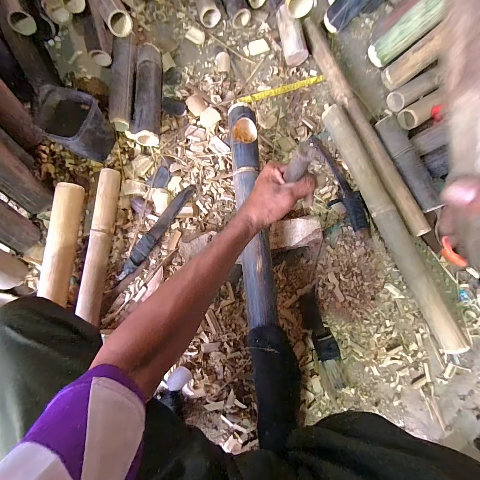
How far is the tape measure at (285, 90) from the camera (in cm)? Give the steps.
Opposite edges: (237, 102), (323, 78)
Real size across the line of sight ≈ 25.3 cm
Size in the image = √((323 − 237)² + (102 − 78)²) = 89 px
Focal length ≈ 250 px
Distance from the camera = focal length × real size / size in the image = 250 × 25.3 / 89 = 71.1 cm
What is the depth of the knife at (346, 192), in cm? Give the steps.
Opposite edges: (316, 136), (368, 239)
Real size across the line of sight ≈ 29.7 cm
Size in the image = √((368 − 316)² + (239 − 136)²) = 115 px
Distance from the camera = focal length × real size / size in the image = 250 × 29.7 / 115 = 64.6 cm
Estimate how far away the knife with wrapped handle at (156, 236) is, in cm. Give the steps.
Opposite edges: (188, 185), (120, 281)
Real size across the line of sight ≈ 28.9 cm
Size in the image = √((188 − 120)² + (281 − 185)²) = 118 px
Distance from the camera = focal length × real size / size in the image = 250 × 28.9 / 118 = 61.2 cm
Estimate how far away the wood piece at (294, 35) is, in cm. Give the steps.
Opposite edges: (283, 3), (299, 65)
Real size across the line of sight ≈ 17.7 cm
Size in the image = √((299 − 283)² + (65 − 3)²) = 64 px
Distance from the camera = focal length × real size / size in the image = 250 × 17.7 / 64 = 69.1 cm
